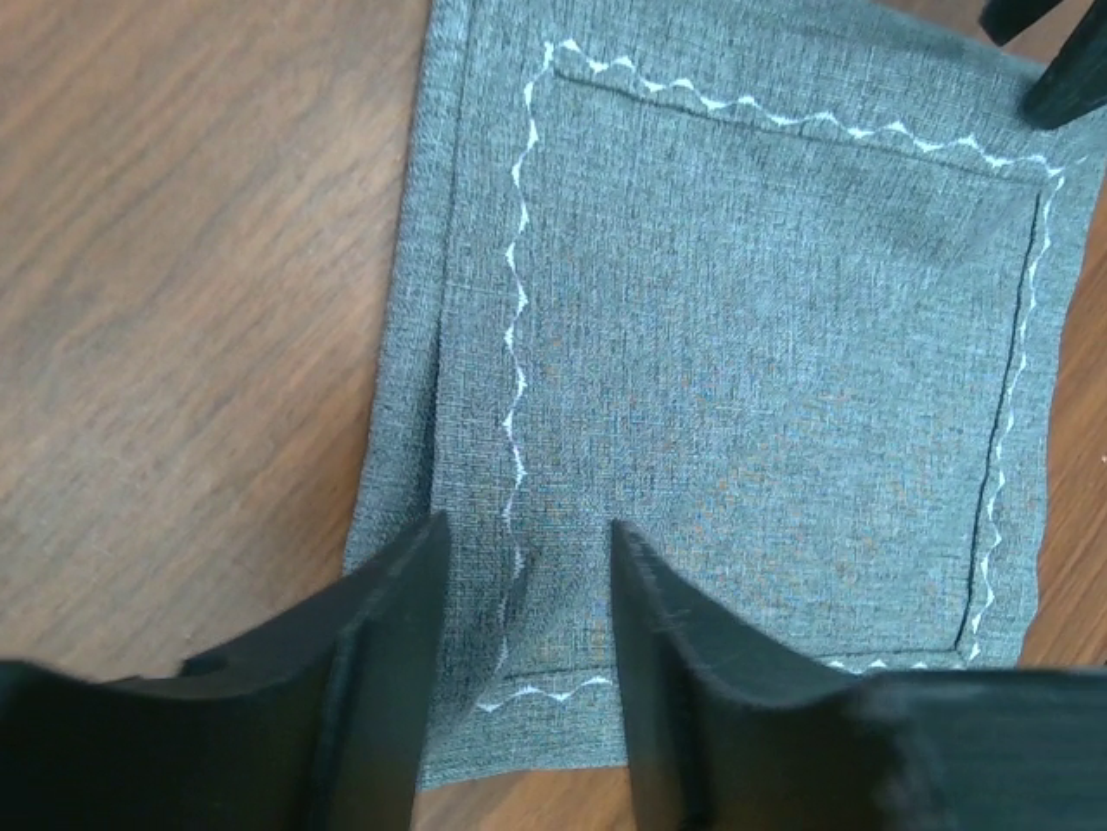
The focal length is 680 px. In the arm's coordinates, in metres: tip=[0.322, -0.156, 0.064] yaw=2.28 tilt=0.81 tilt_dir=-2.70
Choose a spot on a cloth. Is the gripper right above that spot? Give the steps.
Cloth: at (739, 255)
Going straight down, the gripper lands at: (490, 497)
Gap right in the image ≈ 0.080 m
Gap up in the image ≈ 0.073 m
Image right, in the arm's axes = (cos(yaw), sin(yaw)) = (cos(2.28), sin(2.28)) = (-0.651, 0.759)
Image up, in the arm's axes = (-sin(yaw), cos(yaw)) = (-0.759, -0.651)
Move = gap right × image right + gap up × image up = 0.080 × (-0.651, 0.759) + 0.073 × (-0.759, -0.651) = (-0.107, 0.013) m
New position = tip + move = (0.322, -0.156) + (-0.107, 0.013) = (0.215, -0.143) m
Distance to move = √((-0.107)² + 0.013²) = 0.108 m
Lined up (within 0.02 m)? 0.108 ≥ 0.02, so no
